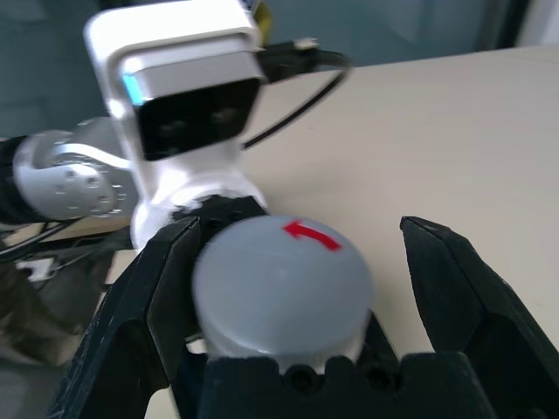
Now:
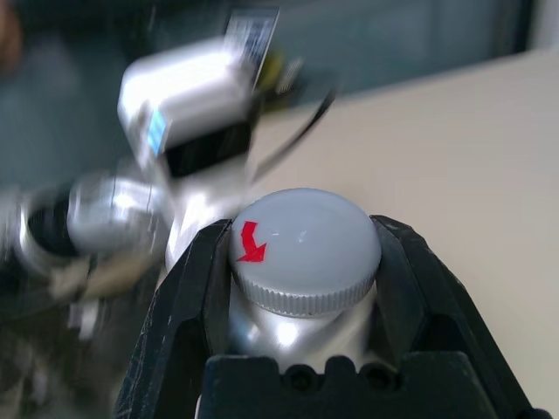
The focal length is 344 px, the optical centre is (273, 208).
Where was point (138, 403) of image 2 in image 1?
on the gripper
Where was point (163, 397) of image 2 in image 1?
on the gripper
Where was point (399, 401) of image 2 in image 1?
on the gripper
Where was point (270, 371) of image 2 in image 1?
on the gripper
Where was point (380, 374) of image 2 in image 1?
on the gripper
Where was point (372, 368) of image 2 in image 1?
on the gripper
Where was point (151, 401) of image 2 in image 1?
on the gripper
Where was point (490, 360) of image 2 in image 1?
on the gripper
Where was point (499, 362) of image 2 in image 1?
on the gripper
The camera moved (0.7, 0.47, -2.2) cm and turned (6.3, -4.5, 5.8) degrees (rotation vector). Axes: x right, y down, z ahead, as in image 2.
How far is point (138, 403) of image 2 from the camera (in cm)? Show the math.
In image 1: it moves with the camera, so can't triangulate
Depth by eye ~ 6.1 cm
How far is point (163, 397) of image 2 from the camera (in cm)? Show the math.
In image 1: it moves with the camera, so can't triangulate
Depth by eye ~ 6.3 cm
